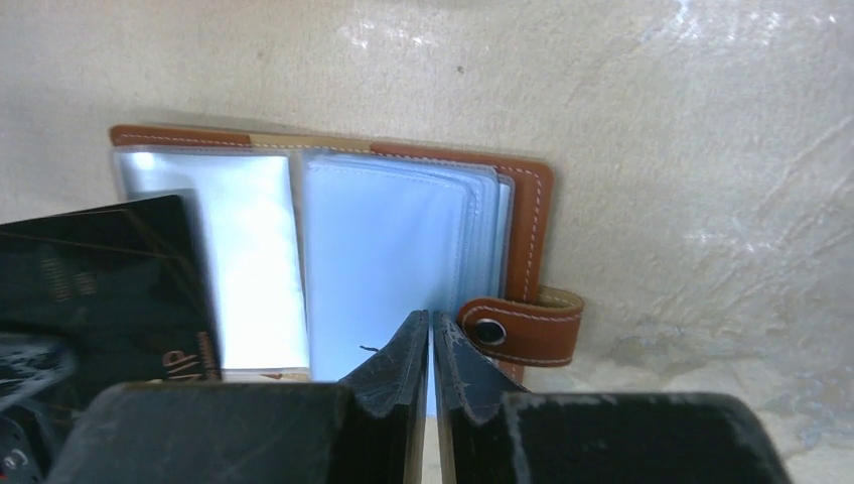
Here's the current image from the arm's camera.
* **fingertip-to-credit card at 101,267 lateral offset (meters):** 0.106 left
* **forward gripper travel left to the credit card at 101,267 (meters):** 0.009
